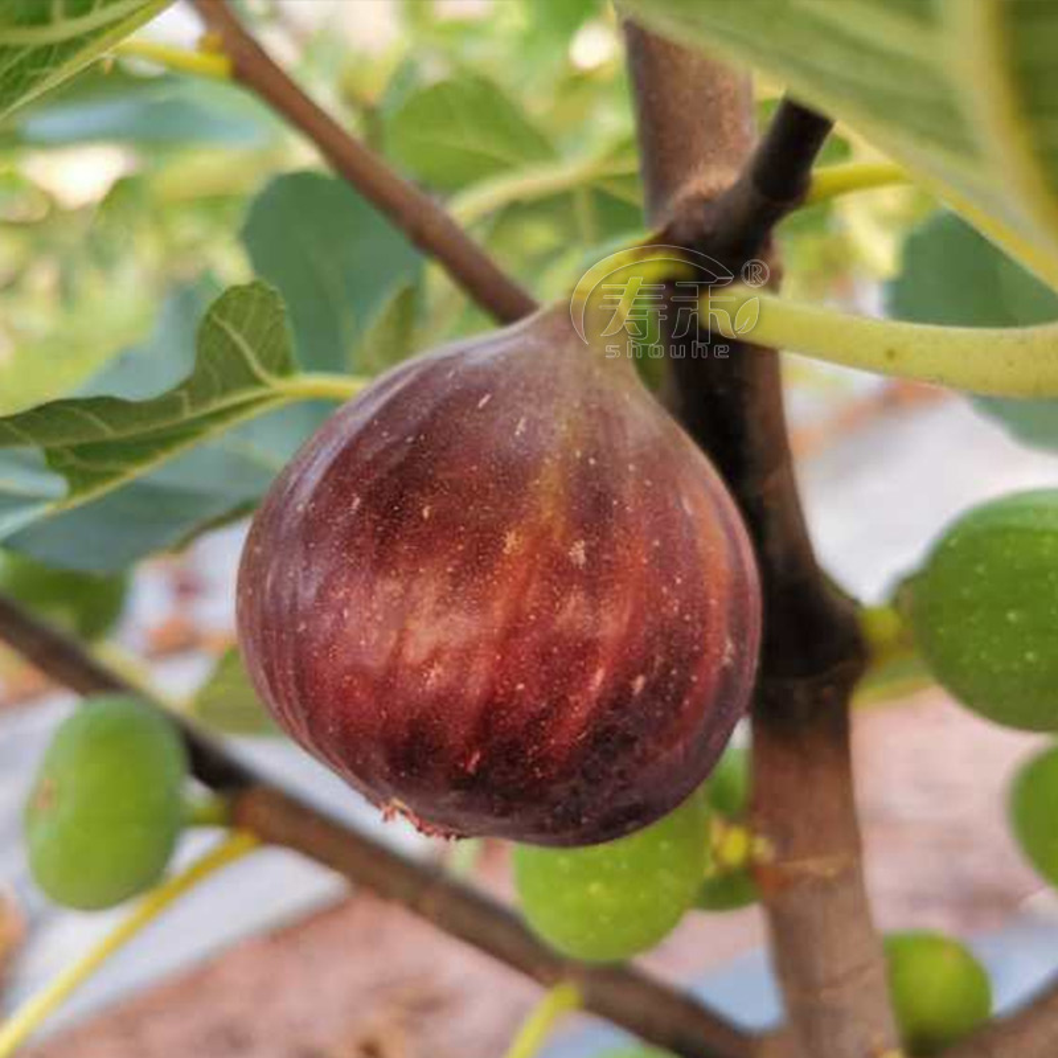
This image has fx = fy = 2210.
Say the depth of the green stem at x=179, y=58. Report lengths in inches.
Around 11.8in.
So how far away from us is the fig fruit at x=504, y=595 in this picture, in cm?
22.0cm.
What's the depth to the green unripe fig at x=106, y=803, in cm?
Looks like 30.1cm.
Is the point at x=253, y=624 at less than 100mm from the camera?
no
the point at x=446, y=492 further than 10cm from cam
yes
